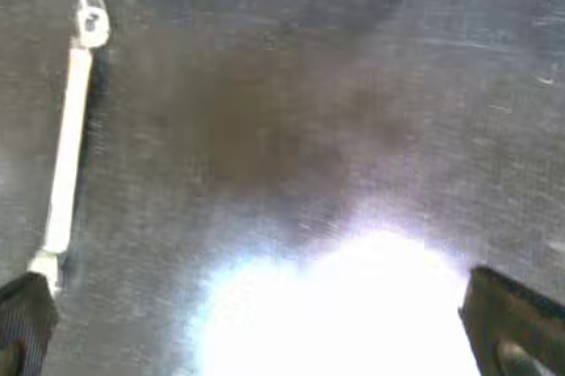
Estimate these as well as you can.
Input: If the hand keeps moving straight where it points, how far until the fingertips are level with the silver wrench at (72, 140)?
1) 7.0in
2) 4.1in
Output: 1) 7.0in
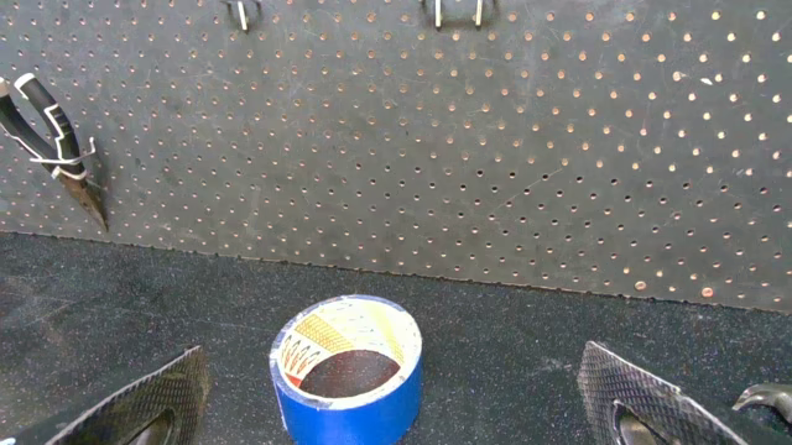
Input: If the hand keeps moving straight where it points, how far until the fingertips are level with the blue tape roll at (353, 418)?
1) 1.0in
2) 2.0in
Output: 2) 2.0in
